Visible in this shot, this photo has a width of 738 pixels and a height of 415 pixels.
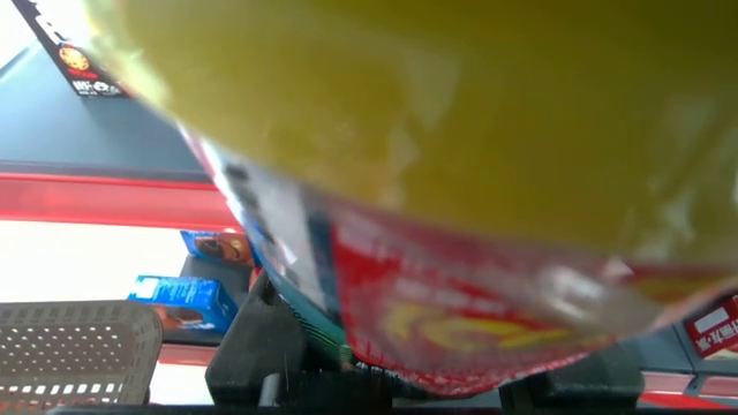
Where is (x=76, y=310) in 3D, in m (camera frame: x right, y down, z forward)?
(-0.202, 0.068, 0.257)

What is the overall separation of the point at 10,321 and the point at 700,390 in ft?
2.722

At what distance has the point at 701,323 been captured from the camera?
1.900 feet

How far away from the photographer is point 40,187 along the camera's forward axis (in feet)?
0.894

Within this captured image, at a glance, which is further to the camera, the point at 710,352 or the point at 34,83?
the point at 710,352

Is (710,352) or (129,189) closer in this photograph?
(129,189)

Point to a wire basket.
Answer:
[69, 353]

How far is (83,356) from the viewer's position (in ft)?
0.895

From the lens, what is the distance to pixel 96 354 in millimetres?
272

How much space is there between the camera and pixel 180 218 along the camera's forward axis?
0.279 m

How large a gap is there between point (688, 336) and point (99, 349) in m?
0.777

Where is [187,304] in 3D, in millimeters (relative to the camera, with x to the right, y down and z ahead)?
(-247, 126, 509)

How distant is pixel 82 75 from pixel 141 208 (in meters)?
0.137

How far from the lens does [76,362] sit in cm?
27.8

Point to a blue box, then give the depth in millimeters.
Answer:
(185, 301), 511 millimeters

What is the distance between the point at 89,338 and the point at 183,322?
290mm

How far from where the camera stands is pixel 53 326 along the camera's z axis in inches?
10.07

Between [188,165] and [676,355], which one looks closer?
[188,165]

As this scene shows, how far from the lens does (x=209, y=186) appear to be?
10.60 inches
